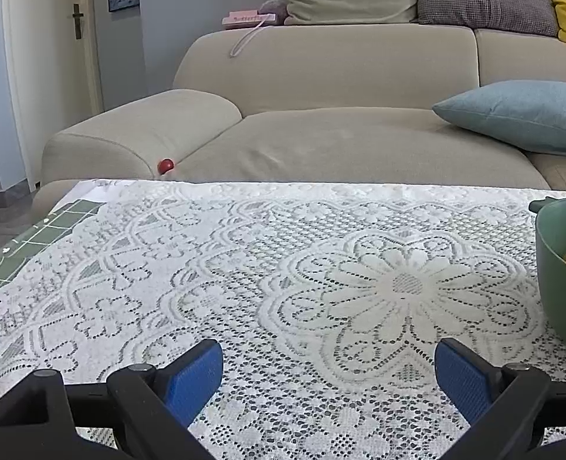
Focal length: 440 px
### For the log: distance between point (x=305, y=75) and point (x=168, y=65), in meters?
0.63

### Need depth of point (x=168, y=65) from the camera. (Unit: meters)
1.60

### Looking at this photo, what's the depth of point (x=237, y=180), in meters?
0.74

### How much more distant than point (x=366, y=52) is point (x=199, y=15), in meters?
0.24

